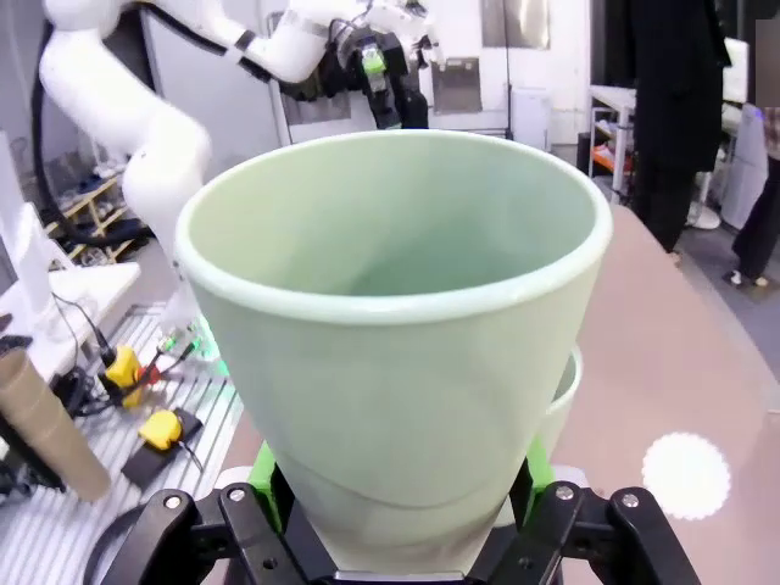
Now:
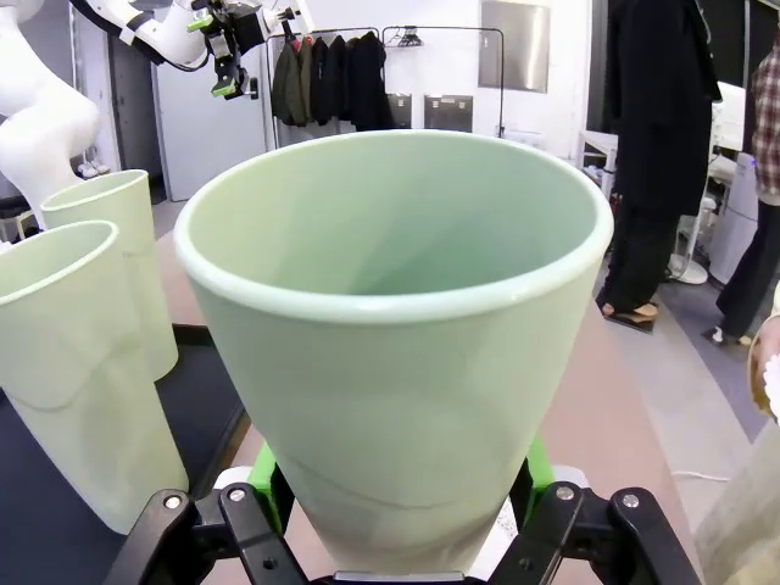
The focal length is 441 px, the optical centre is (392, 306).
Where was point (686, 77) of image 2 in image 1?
[700, 47]
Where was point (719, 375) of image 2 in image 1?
[741, 317]
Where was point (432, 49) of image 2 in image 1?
[435, 13]
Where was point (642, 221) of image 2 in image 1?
[664, 178]
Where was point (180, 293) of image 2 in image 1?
hidden
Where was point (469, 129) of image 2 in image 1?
[478, 90]
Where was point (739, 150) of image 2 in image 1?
[743, 102]
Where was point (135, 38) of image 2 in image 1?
[243, 58]
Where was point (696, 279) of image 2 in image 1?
[710, 224]
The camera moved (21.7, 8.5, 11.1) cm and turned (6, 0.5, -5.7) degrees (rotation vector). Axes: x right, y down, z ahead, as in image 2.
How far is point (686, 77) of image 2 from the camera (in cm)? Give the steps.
Match in image 1: (700, 47)
Lens distortion: too large to triangulate
Depth ~ 128.9 cm
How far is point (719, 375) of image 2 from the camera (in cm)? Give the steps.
Match in image 1: (741, 317)
Lens distortion: too large to triangulate
Depth ~ 154.4 cm
